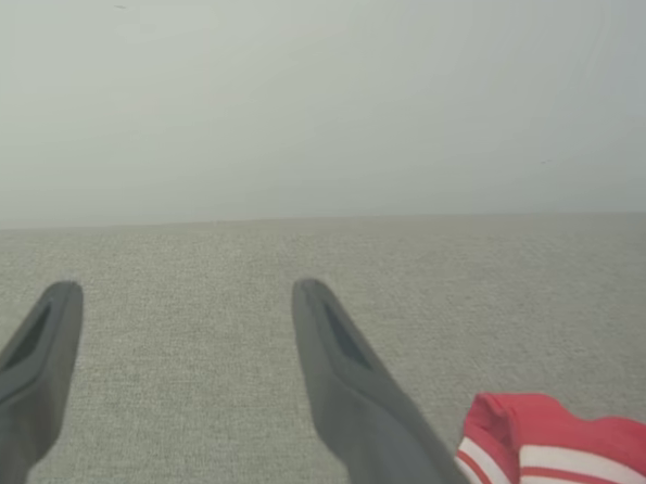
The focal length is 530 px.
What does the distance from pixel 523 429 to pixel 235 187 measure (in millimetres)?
488

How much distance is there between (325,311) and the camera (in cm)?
9.6

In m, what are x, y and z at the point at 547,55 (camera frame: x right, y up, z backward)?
(0.239, 0.202, -0.636)

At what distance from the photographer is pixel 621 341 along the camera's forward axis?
329mm

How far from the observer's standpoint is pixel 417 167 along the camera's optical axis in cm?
67.6

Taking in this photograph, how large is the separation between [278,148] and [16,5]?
32.9 centimetres

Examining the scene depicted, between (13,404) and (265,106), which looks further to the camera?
(265,106)

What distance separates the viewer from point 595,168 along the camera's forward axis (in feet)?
2.34

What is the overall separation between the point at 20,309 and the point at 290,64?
15.84 inches

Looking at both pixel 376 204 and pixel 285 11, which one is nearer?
pixel 285 11

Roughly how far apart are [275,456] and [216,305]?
0.12 m

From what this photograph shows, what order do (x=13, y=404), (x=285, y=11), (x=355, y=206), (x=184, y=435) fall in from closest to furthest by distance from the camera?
1. (x=13, y=404)
2. (x=184, y=435)
3. (x=285, y=11)
4. (x=355, y=206)

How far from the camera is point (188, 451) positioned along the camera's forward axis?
0.23m

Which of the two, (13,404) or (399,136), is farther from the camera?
(399,136)

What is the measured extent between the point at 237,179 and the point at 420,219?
10.04 inches

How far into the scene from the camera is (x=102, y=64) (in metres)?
0.56

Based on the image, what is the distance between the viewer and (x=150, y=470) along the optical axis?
0.725 feet

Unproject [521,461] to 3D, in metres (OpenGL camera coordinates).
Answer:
(0.074, -0.083, -0.215)

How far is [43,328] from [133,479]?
16.4cm

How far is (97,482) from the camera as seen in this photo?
212mm

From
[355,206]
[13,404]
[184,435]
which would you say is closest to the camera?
[13,404]

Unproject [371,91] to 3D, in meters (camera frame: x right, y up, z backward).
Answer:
(0.052, 0.169, -0.624)

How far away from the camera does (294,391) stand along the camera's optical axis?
10.71 inches
